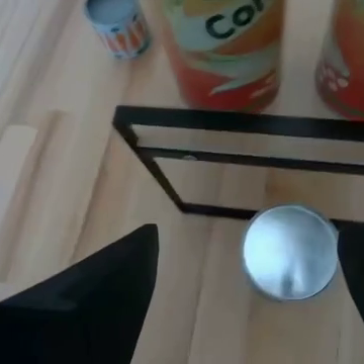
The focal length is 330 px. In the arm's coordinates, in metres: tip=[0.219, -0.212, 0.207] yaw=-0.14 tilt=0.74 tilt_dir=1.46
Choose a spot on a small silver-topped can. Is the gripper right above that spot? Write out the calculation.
Small silver-topped can: at (291, 254)
Spot straight below the gripper: (241, 293)
Offset right in the image ~ 0.033 m
Offset up in the image ~ 0.018 m
Image right, in the arm's axes = (cos(yaw), sin(yaw)) = (cos(-0.14), sin(-0.14)) = (0.990, -0.140)
Image up, in the arm's axes = (-sin(yaw), cos(yaw)) = (0.140, 0.990)
Move = offset right * image right + offset up * image up = 0.033 * (0.990, -0.140) + 0.018 * (0.140, 0.990) = (0.035, 0.013) m
New position = tip + move = (0.219, -0.212) + (0.035, 0.013) = (0.254, -0.199) m
Distance to move = sqrt(0.035**2 + 0.013**2) = 0.037 m
Lined up (within 0.02 m)? 0.037 >= 0.02, so no
